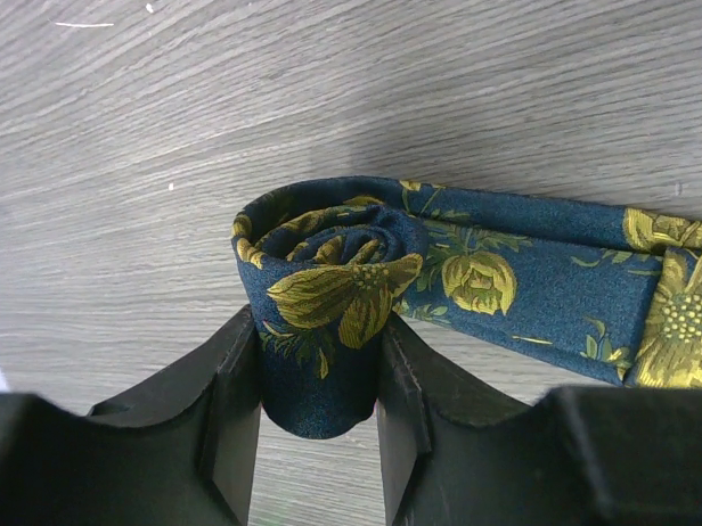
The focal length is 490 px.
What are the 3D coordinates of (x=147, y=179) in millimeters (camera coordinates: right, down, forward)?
(-95, -39, 225)

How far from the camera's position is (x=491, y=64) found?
145 mm

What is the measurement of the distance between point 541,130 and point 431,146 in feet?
0.11

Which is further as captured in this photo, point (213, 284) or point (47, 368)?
point (47, 368)

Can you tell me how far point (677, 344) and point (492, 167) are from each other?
71 millimetres

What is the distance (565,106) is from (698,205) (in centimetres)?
4.4

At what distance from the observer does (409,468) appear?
3.23 inches

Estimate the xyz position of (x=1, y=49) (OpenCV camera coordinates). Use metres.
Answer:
(-0.177, -0.108, 0.237)

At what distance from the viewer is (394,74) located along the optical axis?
0.16m

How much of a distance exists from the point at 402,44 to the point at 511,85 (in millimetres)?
35

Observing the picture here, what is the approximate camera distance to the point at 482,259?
15.7cm

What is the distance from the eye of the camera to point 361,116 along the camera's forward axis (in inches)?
6.61

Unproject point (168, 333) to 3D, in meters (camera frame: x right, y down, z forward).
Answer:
(-0.099, 0.038, 0.262)

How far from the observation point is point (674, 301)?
0.14 meters

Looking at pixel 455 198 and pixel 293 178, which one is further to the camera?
pixel 293 178

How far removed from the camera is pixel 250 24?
0.17m

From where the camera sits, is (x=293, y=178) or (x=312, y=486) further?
(x=312, y=486)

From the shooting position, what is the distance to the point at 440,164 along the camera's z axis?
0.533 feet

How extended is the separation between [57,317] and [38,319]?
0.03 meters

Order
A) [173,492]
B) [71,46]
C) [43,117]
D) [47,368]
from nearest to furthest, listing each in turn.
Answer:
[173,492], [71,46], [43,117], [47,368]

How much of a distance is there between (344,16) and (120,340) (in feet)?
0.74

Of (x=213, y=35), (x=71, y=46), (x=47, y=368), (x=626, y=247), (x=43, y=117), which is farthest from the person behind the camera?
(x=47, y=368)

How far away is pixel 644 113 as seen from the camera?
0.13m
